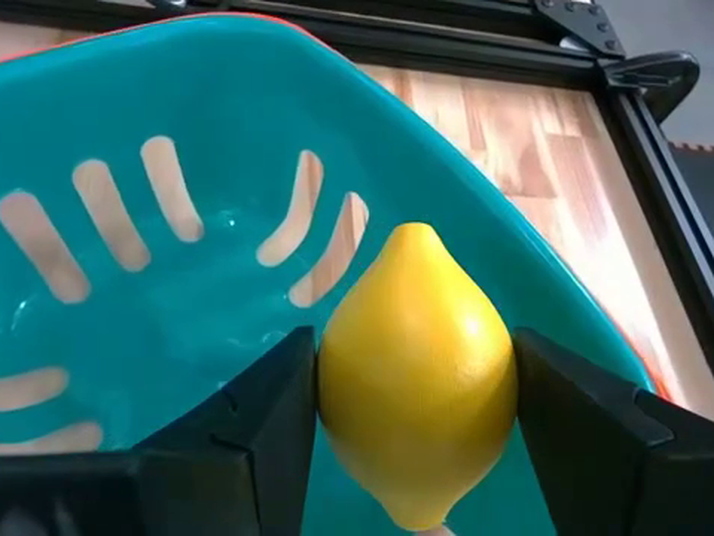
- Distance between point column 481, row 213 and the yellow lemon at column 414, row 365 please
A rough figure will do.
- Looks like 7 centimetres.
- What is the distance between the camera and the yellow lemon at column 414, row 365? A rough figure will do.
- 9 centimetres or so.
- Find the distance between point column 216, row 127 and point column 231, row 151. A rough figure will do.
- Roughly 1 centimetre.
- What is the depth value of point column 481, row 213? A rough figure will do.
- Depth: 14 centimetres.
- Estimate depth: point column 231, row 151. A rough figure will do.
- About 20 centimetres.
